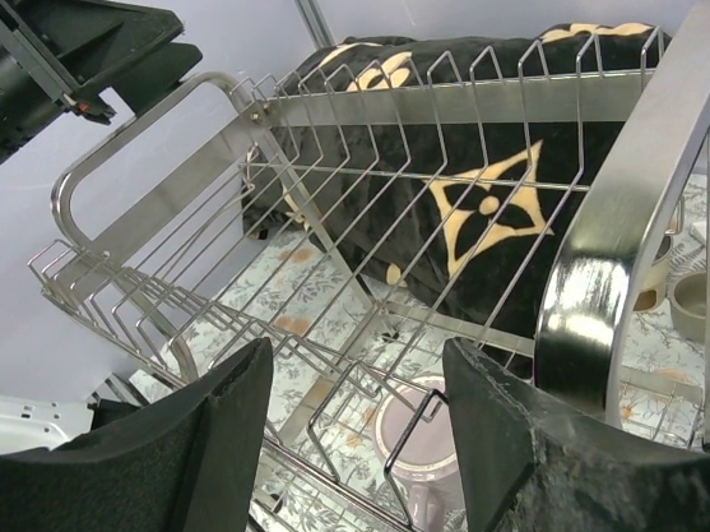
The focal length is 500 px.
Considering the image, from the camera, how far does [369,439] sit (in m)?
0.593

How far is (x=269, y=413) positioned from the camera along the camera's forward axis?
68.2cm

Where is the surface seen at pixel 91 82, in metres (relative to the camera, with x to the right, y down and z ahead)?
(-0.169, -0.118, 0.322)

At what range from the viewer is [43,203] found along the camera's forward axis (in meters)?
0.766

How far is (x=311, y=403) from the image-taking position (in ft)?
2.159

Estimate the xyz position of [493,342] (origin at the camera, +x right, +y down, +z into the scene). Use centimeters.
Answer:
(15.7, 8.7, 56.1)

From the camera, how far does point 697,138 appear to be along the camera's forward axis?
141 mm

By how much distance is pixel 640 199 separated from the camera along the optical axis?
126 mm

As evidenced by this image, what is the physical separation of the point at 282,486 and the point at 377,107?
1.492 ft

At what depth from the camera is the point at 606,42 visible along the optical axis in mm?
567

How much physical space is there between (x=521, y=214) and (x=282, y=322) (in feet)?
1.408

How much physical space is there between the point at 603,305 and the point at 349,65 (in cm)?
69.9

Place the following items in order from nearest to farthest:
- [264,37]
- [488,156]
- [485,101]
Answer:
[485,101], [488,156], [264,37]

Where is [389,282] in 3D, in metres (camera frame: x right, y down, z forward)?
(0.050, 0.024, 0.726)

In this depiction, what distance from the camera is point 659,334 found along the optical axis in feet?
1.760

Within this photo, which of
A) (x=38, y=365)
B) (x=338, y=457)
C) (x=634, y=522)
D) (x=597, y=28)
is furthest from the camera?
(x=38, y=365)

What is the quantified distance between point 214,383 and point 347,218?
1.962 ft

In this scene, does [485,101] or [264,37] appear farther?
[264,37]

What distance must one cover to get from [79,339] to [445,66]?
73.0 centimetres

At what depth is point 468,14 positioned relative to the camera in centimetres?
77.6

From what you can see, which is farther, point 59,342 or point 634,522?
point 59,342

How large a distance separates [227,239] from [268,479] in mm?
516

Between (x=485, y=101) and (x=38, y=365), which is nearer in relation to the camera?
(x=485, y=101)
